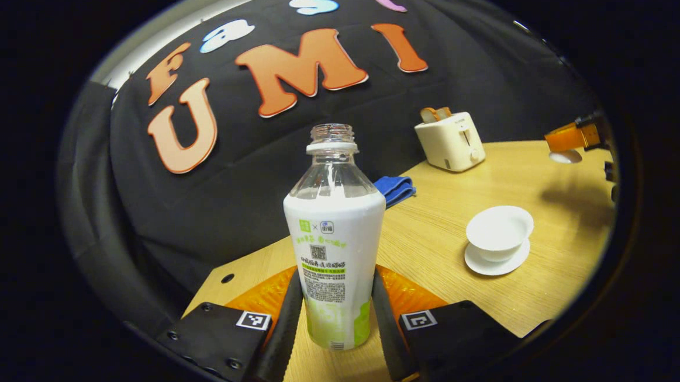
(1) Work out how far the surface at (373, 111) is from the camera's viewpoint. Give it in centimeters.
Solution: Looking through the camera, the surface at (373, 111) is about 53.6 cm away.
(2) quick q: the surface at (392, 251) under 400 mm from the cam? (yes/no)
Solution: yes
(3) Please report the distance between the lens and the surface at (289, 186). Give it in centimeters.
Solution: The surface at (289, 186) sits 53.7 cm from the camera.
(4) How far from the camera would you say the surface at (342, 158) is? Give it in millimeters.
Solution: In camera coordinates, the surface at (342, 158) has a depth of 100 mm.
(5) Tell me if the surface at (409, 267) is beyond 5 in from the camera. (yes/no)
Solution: yes
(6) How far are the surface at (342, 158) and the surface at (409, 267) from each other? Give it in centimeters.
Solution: The vector from the surface at (342, 158) to the surface at (409, 267) has a length of 21.0 cm.
